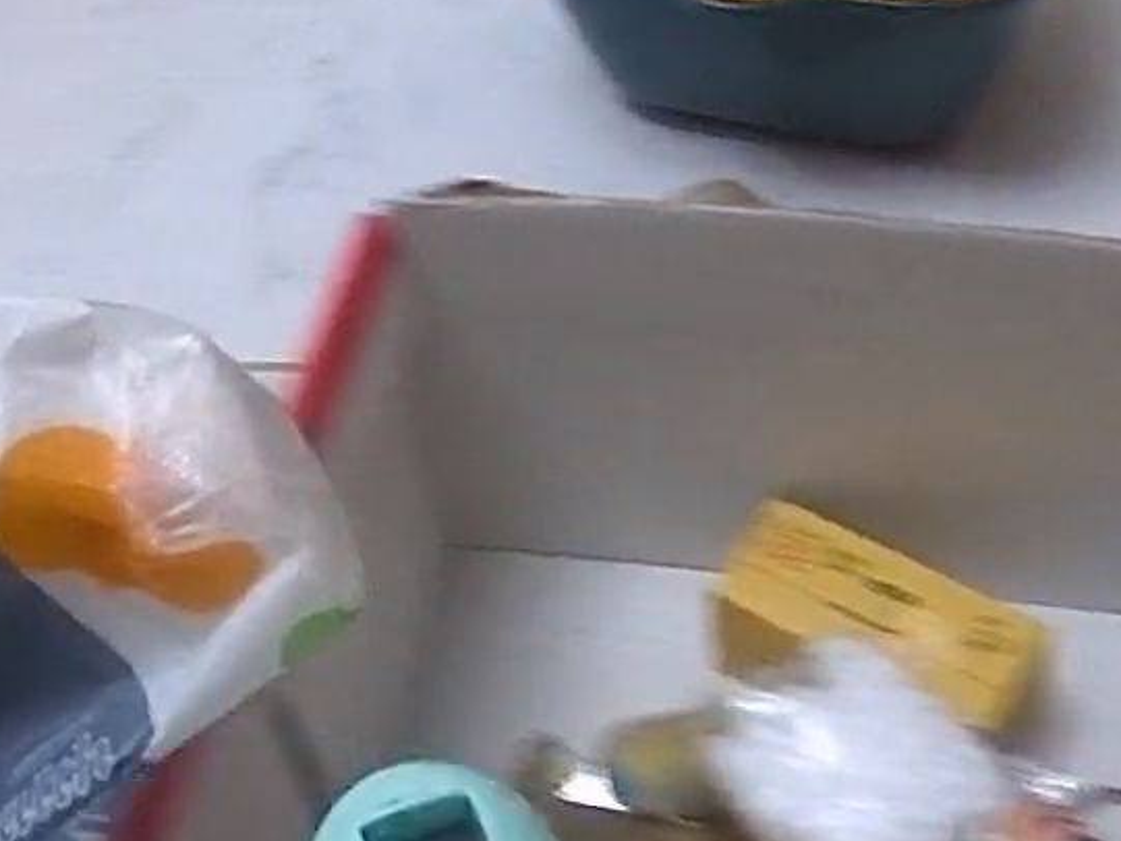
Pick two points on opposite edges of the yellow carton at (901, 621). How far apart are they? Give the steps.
Actual size ≈ 7.6 cm
Edge pixels: (716, 579), (1049, 655)
Size in the image = √((1049 - 716)² + (655 - 579)²) = 342 px
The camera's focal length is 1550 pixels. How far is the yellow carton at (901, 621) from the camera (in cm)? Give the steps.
Distance from the camera = focal length · actual size / size in the image = 1550 · 7.6 / 342 = 34.4 cm
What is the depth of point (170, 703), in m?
0.179
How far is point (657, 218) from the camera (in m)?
0.304
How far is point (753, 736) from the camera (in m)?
0.304
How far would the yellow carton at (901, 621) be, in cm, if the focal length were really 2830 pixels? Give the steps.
Distance from the camera = focal length · actual size / size in the image = 2830 · 7.6 / 342 = 62.9 cm
